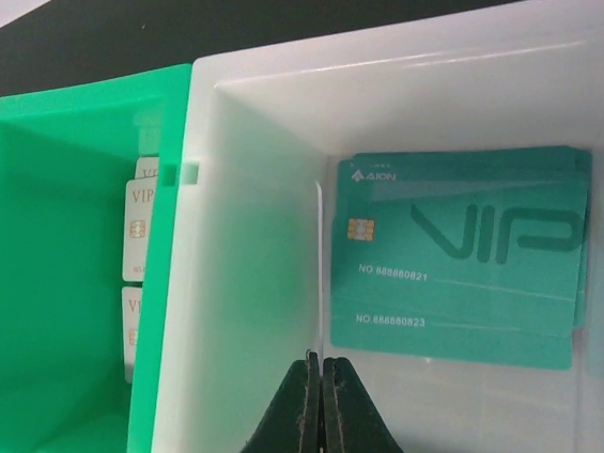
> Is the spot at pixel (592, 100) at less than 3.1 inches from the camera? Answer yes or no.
No
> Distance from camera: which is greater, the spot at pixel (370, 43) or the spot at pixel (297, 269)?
The spot at pixel (297, 269) is further away.
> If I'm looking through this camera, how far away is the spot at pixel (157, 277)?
Estimated at 4.9 inches.
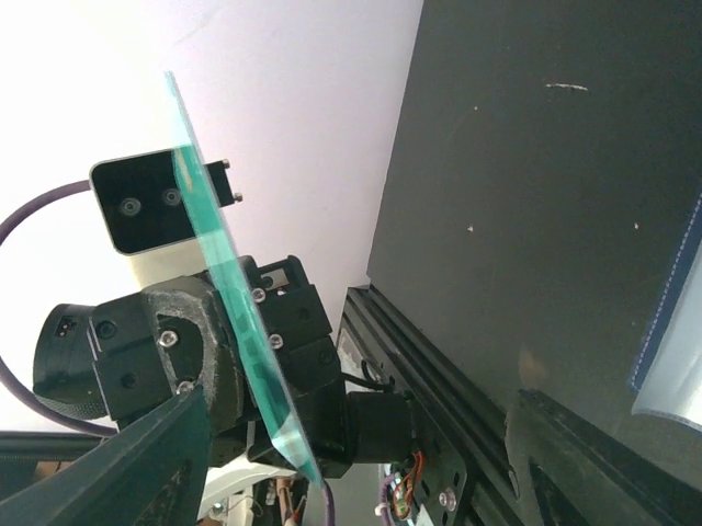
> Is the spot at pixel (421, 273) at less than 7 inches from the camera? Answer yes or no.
No
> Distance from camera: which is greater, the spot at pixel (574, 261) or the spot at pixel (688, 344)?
The spot at pixel (574, 261) is further away.
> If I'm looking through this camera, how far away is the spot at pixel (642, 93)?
Estimated at 8.8 inches.
